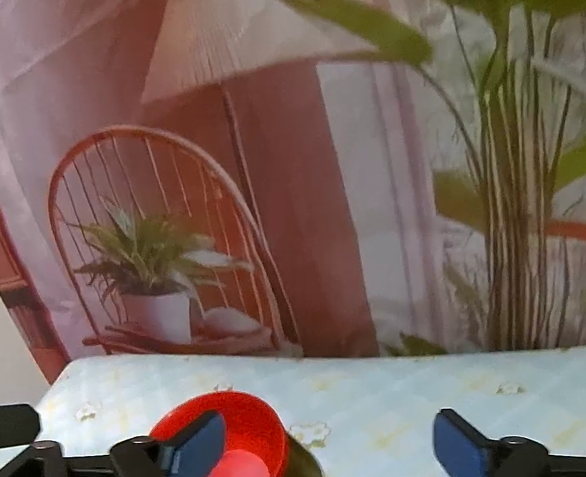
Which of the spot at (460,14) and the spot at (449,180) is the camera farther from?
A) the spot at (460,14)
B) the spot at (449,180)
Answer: B) the spot at (449,180)
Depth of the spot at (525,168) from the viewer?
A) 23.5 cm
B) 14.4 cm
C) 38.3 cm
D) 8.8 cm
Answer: C) 38.3 cm
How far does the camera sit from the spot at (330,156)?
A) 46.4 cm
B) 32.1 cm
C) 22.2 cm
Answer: A) 46.4 cm
